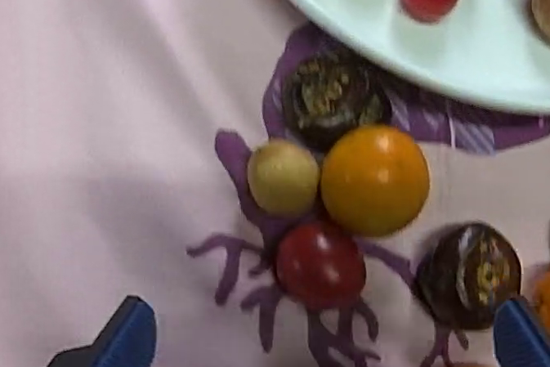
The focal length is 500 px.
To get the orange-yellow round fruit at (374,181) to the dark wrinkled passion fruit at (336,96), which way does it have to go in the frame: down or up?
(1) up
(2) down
1

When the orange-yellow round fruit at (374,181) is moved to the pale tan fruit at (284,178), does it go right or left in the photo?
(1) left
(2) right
1

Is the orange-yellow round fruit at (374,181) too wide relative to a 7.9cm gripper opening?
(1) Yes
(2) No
2

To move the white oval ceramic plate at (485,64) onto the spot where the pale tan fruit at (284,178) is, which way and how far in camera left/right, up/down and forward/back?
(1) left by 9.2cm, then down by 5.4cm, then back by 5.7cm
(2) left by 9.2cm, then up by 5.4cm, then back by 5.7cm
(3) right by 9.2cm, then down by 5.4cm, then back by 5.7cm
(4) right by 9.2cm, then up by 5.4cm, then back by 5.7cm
1

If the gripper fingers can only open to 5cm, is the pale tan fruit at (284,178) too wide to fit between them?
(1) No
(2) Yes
1

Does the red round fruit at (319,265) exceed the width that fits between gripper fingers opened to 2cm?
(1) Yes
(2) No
1

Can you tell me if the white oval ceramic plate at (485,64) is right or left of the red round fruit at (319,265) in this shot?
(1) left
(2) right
2

